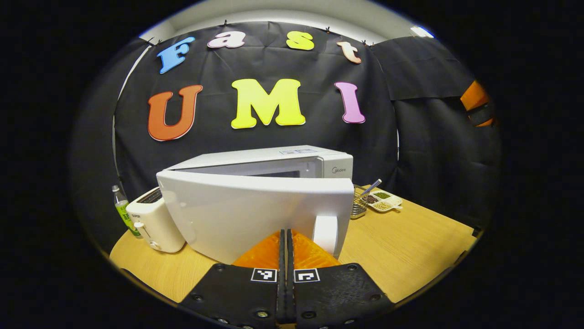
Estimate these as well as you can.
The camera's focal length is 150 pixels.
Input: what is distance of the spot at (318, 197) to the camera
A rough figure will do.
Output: 13 cm
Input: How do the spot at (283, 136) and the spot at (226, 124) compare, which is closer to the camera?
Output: the spot at (226, 124)
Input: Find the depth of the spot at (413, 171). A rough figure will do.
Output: 71 cm
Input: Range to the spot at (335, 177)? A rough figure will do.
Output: 27 cm
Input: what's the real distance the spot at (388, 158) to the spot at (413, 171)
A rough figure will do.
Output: 21 cm
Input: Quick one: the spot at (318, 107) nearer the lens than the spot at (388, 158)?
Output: yes
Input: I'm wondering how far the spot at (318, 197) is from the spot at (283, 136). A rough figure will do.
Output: 57 cm
